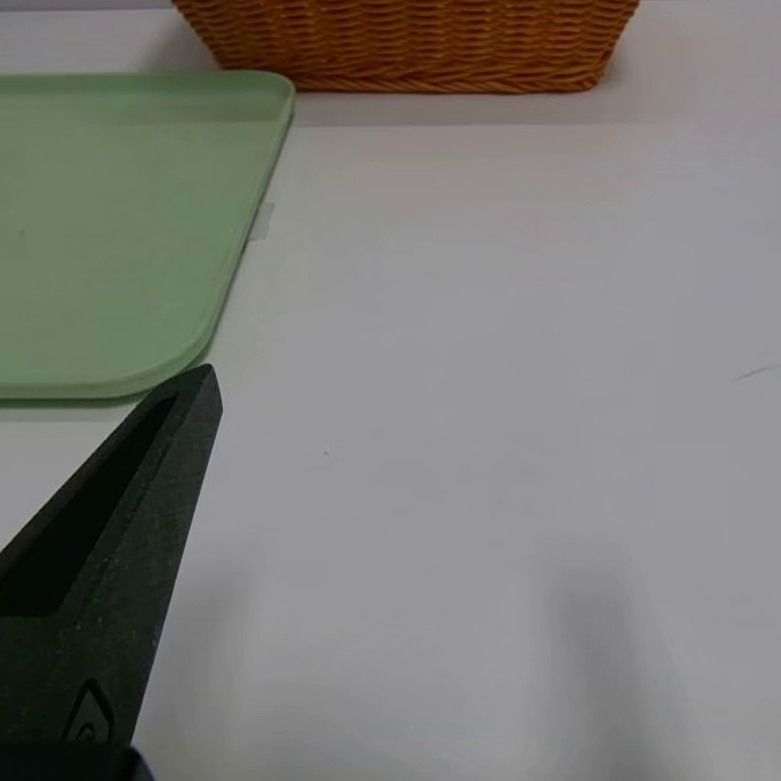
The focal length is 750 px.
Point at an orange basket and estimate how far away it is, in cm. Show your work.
Position in the image: (348, 44)
Edge pixels: (208, 46), (614, 46)
Apparent size = 614 − 208 = 406 px
Real size ≈ 22.7 cm
Depth = focal length × real size ÷ apparent size = 750 × 22.7 ÷ 406 = 41.9 cm
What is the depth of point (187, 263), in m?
0.32
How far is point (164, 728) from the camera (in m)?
0.18
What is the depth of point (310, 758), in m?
0.18
